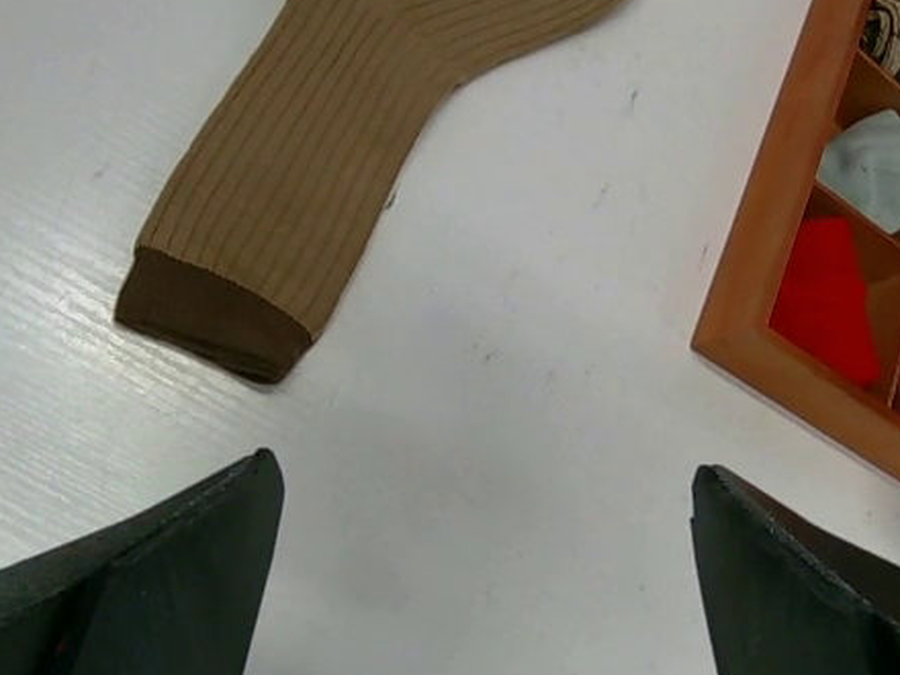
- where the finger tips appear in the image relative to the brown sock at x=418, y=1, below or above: below
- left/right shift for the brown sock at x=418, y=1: left: 42 millimeters
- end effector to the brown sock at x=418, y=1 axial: 277 millimeters
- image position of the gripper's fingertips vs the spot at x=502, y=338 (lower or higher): lower
